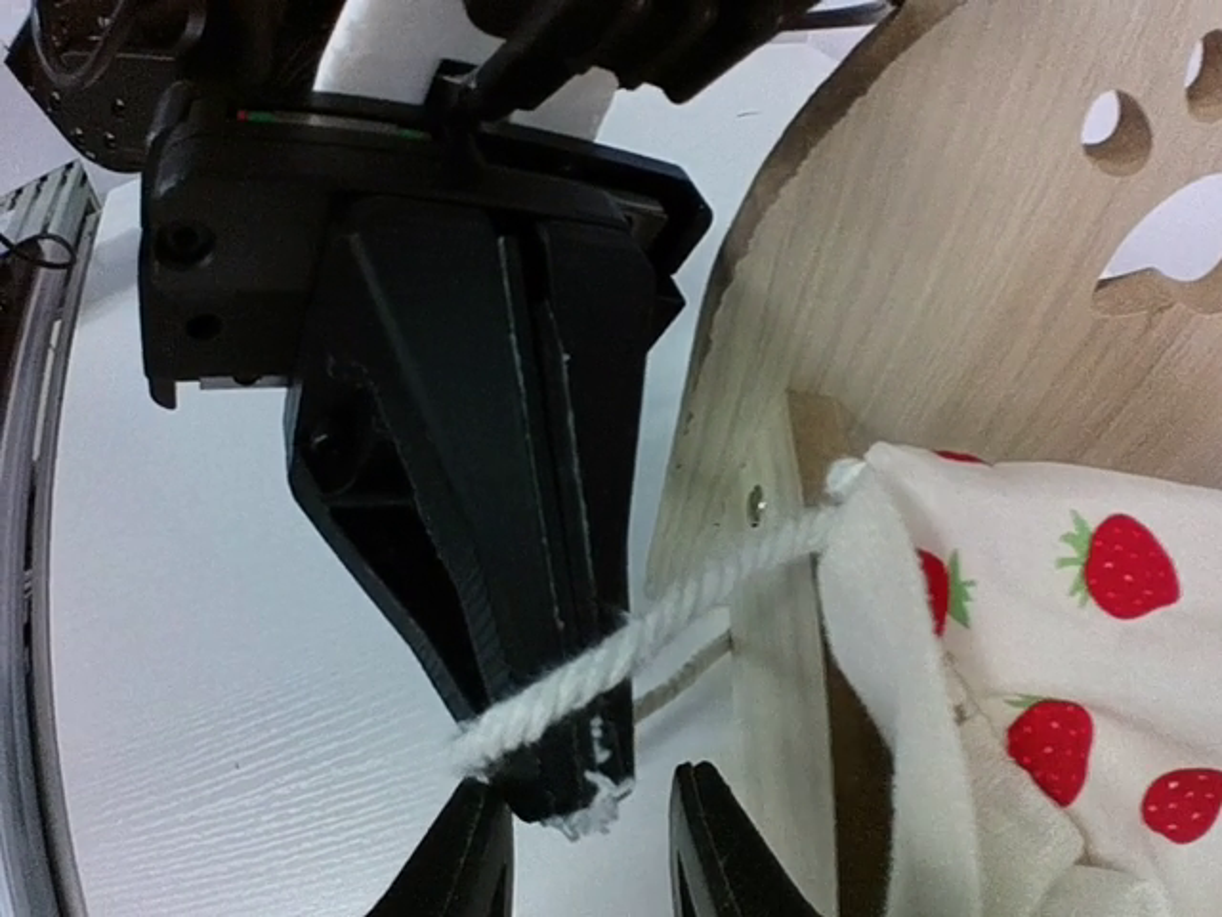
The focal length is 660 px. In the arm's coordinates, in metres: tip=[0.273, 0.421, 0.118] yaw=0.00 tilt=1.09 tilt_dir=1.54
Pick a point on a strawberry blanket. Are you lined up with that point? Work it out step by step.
Strawberry blanket: pixel (1024, 612)
Going straight down, the gripper lands at: (593, 794)
Error right in the picture ≈ 0.060 m
Error up in the picture ≈ 0.014 m
Picture right, in the arm's axes = (cos(yaw), sin(yaw)) = (cos(0.00), sin(0.00)) = (1.000, 0.000)
Picture up, in the arm's axes = (-sin(yaw), cos(yaw)) = (0.000, 1.000)
Move = error right · picture right + error up · picture up = 0.060 · (1.000, 0.000) + 0.014 · (0.000, 1.000) = (0.060, 0.014) m
Target = tip + move = (0.273, 0.421) + (0.060, 0.014) = (0.333, 0.435) m
Length of the move = √(0.060² + 0.014²) = 0.062 m
Lined up (within 0.02 m)? 0.062 ≥ 0.02, so no
